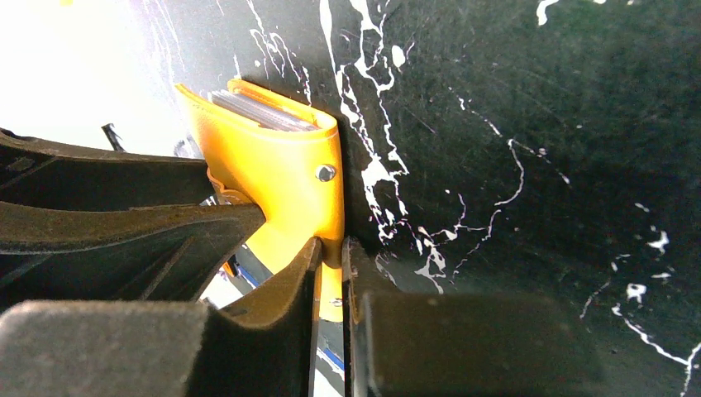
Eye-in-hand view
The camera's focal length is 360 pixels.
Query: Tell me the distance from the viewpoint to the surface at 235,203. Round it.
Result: 17 centimeters
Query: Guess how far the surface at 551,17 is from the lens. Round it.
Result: 6 centimeters
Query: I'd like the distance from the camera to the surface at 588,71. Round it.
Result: 6 centimeters
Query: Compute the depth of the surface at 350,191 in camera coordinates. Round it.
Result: 13 centimeters
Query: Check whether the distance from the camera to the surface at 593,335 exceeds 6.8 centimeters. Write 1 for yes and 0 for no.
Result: 0
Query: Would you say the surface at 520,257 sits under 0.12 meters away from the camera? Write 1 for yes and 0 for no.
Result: 1
